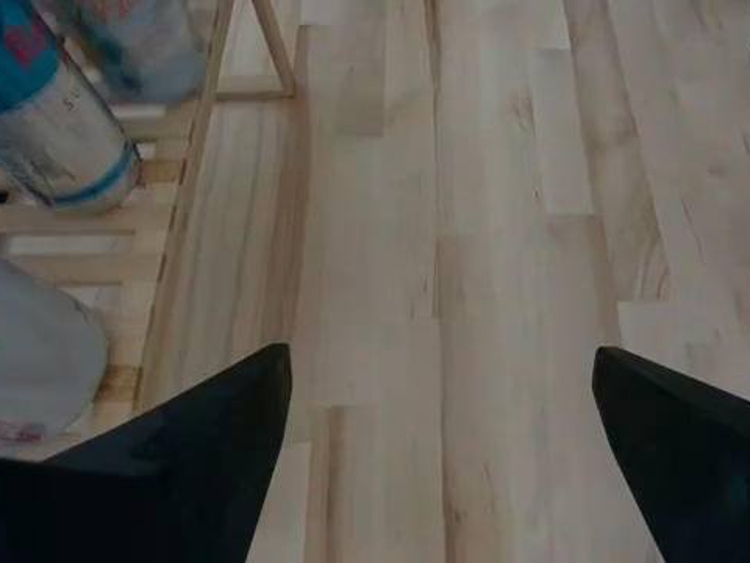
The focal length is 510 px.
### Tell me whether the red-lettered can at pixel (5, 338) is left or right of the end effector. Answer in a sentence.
In this image, the red-lettered can at pixel (5, 338) sits on the gripper's left.

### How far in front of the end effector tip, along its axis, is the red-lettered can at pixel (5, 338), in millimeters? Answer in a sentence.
The approach-axis offset between the TCP and the red-lettered can at pixel (5, 338) is 41 millimeters.

